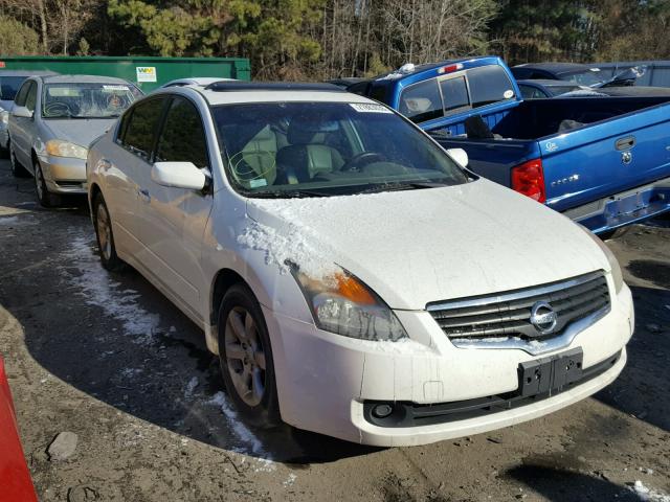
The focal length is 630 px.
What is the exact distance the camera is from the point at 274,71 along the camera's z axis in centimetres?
2681

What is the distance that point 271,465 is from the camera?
2889 millimetres

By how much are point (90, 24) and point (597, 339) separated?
29.8 meters

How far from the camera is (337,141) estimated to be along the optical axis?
3.88 metres

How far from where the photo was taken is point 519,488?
8.98ft

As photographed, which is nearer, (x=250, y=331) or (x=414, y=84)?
(x=250, y=331)

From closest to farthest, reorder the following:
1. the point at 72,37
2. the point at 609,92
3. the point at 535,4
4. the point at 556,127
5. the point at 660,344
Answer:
the point at 660,344, the point at 556,127, the point at 609,92, the point at 72,37, the point at 535,4

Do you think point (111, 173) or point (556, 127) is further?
point (556, 127)

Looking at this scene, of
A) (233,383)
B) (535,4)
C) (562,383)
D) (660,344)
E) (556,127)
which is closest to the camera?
(562,383)

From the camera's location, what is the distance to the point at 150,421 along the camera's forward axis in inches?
127

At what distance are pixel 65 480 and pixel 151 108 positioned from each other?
111 inches

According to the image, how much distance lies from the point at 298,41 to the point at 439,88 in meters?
19.8

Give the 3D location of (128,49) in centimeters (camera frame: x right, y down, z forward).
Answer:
(-892, -870, 2716)

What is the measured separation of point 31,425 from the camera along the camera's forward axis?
3.21m

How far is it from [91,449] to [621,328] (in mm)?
2562

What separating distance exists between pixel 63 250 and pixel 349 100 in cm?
360

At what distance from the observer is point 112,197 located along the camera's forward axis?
4984 mm

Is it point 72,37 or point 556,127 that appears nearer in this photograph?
point 556,127

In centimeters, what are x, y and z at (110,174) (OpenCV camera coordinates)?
(-178, -61, 499)

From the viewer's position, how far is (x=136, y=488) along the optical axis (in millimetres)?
2727

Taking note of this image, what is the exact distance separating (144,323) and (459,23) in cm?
2579

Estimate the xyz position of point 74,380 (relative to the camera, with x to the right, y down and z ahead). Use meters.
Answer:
(-1.52, 0.75, 3.67)

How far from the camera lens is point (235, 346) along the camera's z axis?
10.4 ft
